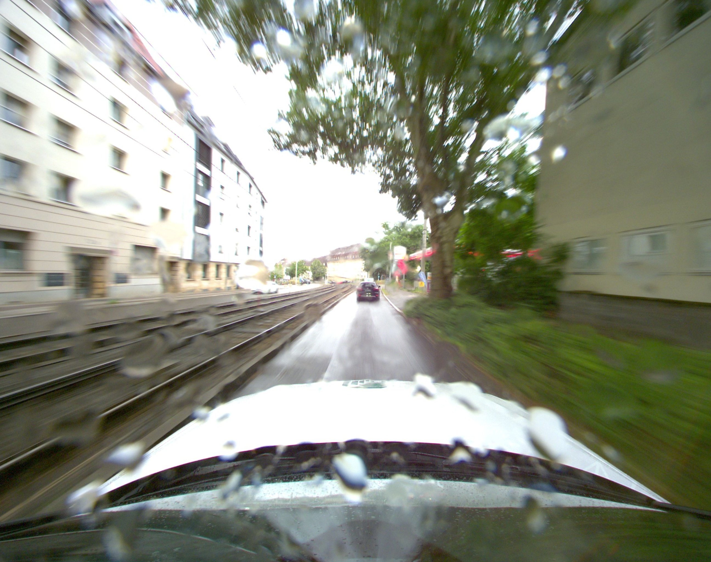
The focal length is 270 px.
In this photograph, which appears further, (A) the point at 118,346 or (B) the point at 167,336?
(B) the point at 167,336

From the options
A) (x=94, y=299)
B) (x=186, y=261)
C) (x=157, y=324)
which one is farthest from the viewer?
(x=186, y=261)

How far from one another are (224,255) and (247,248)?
8.77 metres

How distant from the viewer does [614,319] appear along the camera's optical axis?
686 cm

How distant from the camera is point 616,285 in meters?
8.02

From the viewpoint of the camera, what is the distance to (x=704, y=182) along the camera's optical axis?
6148mm

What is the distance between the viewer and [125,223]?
1827 cm

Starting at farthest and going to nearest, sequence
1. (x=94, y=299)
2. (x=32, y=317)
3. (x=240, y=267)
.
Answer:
(x=240, y=267) > (x=94, y=299) > (x=32, y=317)

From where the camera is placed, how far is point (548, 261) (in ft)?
32.0

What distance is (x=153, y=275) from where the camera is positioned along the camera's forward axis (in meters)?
20.8

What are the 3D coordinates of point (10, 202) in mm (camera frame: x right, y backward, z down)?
(-16113, -12229, -3502)

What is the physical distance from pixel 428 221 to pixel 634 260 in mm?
5909

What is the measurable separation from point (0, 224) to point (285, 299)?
45.4ft

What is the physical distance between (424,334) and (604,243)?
6639 millimetres

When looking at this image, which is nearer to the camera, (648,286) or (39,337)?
(39,337)

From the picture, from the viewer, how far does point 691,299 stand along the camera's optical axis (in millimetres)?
5284

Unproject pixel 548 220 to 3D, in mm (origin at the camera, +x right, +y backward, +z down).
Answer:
(7549, -10662, -2340)

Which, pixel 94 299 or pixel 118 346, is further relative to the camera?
pixel 94 299

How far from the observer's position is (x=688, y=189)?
644cm

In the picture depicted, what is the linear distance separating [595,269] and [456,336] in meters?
6.49

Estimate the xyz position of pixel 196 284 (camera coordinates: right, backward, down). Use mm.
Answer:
(-16443, -26706, 464)

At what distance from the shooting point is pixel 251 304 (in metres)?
16.7

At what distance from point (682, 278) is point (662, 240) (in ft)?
3.62
